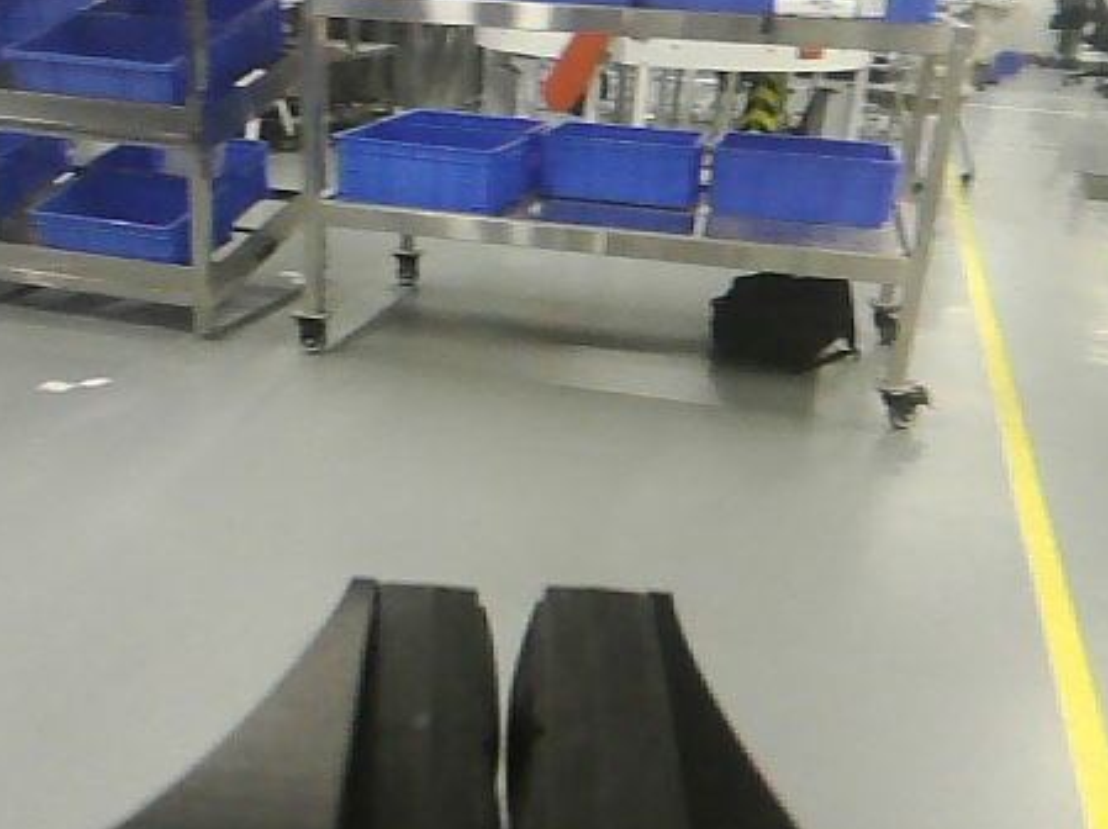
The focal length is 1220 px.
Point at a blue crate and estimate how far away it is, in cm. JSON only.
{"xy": [783, 178], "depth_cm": 289.3}
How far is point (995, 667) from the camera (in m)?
1.800
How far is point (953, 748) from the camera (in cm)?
161.3
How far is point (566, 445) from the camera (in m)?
2.486
